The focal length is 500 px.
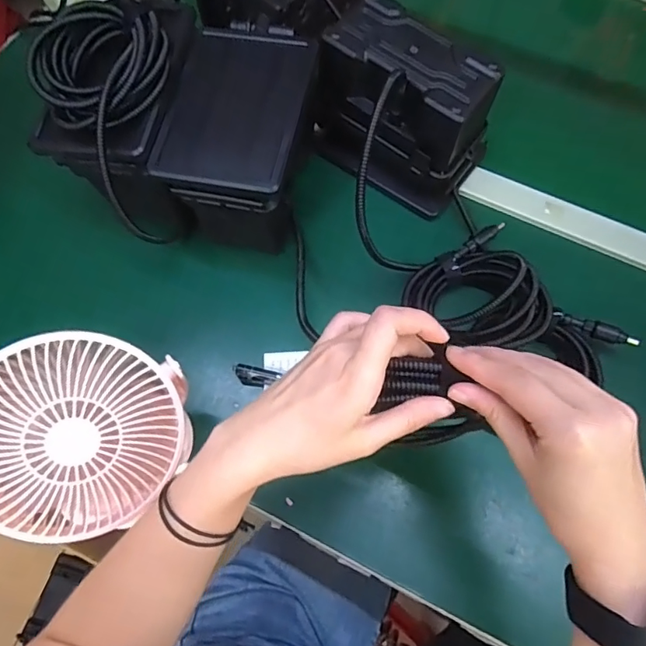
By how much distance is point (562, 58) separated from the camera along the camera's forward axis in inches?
39.60

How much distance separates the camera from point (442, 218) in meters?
0.572

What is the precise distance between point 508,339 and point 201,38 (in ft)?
1.281

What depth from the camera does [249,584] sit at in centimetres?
56.0

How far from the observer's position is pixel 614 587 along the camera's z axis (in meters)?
0.257

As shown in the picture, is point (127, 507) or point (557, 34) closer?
point (127, 507)

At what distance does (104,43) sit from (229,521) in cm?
42.9

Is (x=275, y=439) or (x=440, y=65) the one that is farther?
(x=440, y=65)

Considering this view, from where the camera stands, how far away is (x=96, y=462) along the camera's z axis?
1.196ft

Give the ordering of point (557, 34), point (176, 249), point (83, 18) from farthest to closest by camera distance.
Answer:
1. point (557, 34)
2. point (176, 249)
3. point (83, 18)

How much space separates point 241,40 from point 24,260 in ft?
1.113

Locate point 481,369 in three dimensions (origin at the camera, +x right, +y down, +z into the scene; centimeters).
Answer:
(9.1, 2.7, 28.5)

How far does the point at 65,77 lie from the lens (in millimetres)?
454

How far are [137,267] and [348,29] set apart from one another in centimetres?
33.8

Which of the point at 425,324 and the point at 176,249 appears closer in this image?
the point at 425,324

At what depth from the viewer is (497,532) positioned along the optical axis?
1.447 ft

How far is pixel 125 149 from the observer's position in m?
0.433

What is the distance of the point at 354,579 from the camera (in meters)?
0.561

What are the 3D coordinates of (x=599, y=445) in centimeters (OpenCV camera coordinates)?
(13.7, 6.0, 24.4)

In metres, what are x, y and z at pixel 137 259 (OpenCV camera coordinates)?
(-0.215, -0.074, 0.594)

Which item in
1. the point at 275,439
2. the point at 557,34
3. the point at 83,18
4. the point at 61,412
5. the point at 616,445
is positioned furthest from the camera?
the point at 557,34

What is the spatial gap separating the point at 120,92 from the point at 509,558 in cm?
51.1

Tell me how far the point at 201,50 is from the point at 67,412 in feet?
1.104
